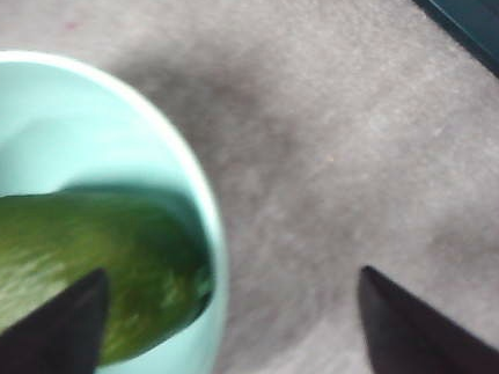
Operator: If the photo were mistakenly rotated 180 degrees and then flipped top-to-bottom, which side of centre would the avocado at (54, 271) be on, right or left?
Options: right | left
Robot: right
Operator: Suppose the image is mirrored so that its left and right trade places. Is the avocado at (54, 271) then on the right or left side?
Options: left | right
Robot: right
